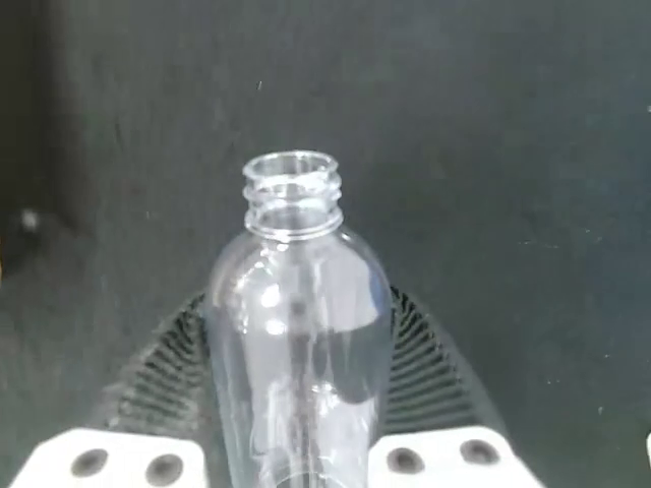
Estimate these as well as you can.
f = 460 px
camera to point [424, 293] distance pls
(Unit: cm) Along the camera's viewing axis, point [424, 293] is 23.2 cm out.
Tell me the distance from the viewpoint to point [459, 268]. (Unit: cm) The z-distance from the camera to point [459, 268] is 23.5 cm.
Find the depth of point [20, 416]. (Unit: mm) Looking through the camera, point [20, 416] is about 202 mm away.
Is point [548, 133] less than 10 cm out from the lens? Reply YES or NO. NO
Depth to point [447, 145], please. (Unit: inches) From the lens, point [447, 145] is about 9.2 in away.
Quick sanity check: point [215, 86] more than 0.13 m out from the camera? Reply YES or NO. YES
